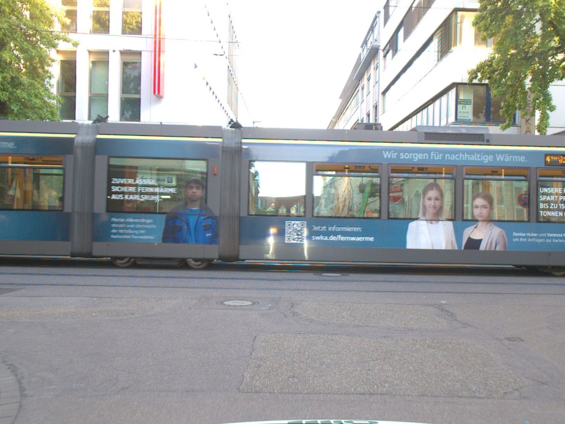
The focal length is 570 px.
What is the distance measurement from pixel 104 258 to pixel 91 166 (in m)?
2.08

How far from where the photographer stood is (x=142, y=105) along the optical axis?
24027mm

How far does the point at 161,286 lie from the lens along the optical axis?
36.7 feet

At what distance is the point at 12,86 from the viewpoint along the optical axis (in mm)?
19651

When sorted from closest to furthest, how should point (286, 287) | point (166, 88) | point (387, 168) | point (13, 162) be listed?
point (286, 287) → point (387, 168) → point (13, 162) → point (166, 88)

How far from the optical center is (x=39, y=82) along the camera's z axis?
21.1 metres

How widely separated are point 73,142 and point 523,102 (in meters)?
15.0

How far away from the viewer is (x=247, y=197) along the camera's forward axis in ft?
44.5

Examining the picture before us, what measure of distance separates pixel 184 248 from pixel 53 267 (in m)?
3.22

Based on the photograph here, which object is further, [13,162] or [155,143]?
[13,162]

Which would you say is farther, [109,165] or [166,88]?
[166,88]

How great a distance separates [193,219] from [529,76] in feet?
49.0

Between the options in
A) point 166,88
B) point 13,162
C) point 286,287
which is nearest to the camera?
point 286,287

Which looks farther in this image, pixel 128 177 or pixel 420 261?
pixel 128 177

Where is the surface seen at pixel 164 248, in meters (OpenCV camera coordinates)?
(-2.77, 0.82, 13.46)

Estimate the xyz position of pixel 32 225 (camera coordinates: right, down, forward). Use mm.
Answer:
(-5785, 292, 13440)

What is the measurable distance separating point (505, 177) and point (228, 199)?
7777 mm

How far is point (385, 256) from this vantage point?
13383 mm

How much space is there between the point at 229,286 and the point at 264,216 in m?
2.52

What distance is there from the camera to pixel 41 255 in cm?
1346

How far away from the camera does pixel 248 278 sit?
41.3ft

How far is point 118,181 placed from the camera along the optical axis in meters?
13.5

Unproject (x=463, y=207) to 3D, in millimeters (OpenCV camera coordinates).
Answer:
(4317, -106, 13458)
